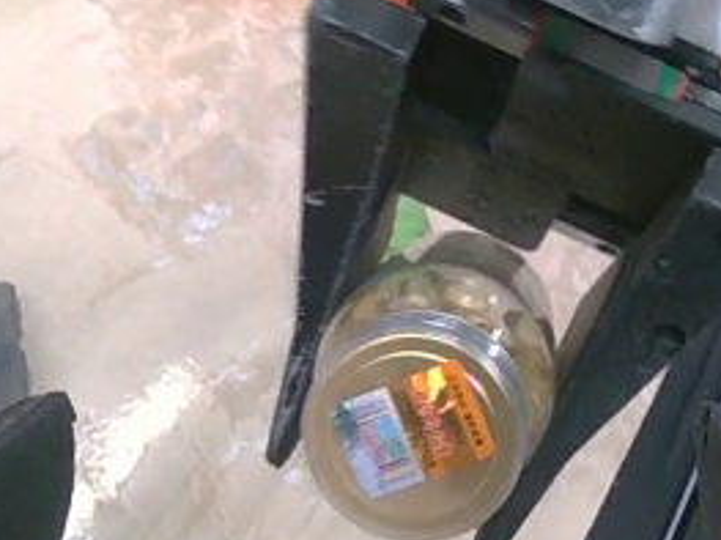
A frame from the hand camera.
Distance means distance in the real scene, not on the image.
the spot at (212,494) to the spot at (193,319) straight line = 79 mm.
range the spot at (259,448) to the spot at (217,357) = 44 mm.
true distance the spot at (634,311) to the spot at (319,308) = 70 mm.
